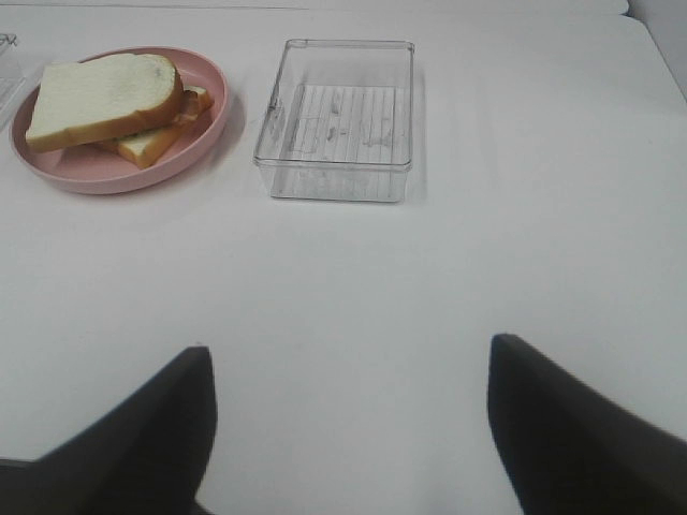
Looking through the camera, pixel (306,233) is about 452 millimeters away.
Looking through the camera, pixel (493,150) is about 512 millimeters away.
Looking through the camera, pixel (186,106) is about 512 millimeters away.
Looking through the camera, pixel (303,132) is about 534 millimeters away.
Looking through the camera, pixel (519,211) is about 461 millimeters away.
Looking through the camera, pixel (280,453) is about 337 millimeters away.
